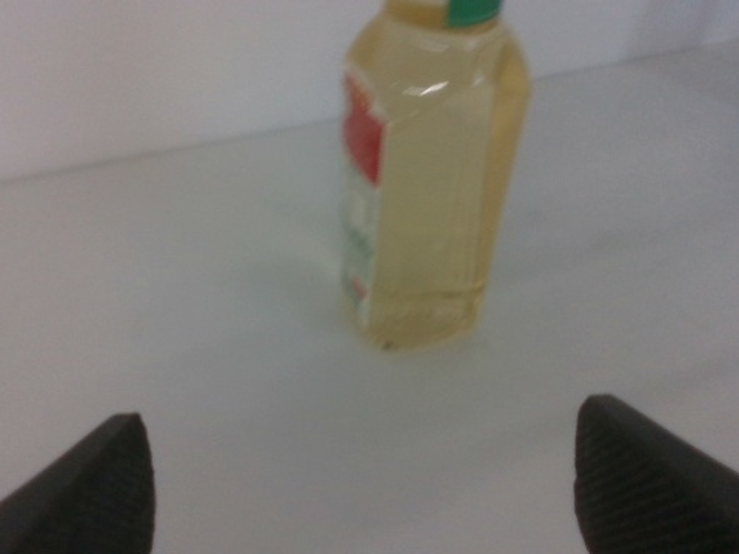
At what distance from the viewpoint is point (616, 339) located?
344 millimetres

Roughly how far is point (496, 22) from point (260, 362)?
0.180 meters

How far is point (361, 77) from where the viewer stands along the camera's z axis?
0.857ft

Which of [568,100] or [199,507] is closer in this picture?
[199,507]

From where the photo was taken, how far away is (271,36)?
1.425 feet

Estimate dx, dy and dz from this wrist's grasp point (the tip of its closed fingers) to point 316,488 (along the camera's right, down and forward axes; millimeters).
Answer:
(-22, 54, 160)

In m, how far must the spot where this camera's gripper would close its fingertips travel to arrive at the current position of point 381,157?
0.163

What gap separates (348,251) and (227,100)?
188 mm

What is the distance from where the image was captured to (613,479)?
4.15 inches

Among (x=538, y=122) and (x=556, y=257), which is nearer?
(x=556, y=257)

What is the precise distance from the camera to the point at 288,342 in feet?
1.114

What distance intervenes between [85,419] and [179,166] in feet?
0.669

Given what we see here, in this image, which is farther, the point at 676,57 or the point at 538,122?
the point at 676,57

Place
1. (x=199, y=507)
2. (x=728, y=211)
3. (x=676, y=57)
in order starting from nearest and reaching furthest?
(x=199, y=507), (x=728, y=211), (x=676, y=57)

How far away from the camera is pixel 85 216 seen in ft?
1.353

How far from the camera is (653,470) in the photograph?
0.307ft

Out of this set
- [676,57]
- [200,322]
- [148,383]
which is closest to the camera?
[148,383]

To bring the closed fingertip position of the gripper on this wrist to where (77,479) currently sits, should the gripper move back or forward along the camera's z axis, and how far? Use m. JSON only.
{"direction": "back", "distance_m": 0.029}

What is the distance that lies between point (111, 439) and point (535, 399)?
9.56 inches

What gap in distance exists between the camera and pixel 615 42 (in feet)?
1.782

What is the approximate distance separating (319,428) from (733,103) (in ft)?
1.343

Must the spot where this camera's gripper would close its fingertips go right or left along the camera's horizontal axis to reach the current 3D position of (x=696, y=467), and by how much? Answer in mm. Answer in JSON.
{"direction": "right", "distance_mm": 42}

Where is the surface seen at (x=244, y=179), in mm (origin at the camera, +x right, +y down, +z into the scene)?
(-81, -63, 445)

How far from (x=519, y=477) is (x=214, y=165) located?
11.13 inches

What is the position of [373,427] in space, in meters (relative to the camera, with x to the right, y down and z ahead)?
(0.002, 0.065, 0.303)

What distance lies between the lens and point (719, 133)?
0.491m

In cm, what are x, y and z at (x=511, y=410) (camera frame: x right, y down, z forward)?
(6.3, 5.9, 31.1)
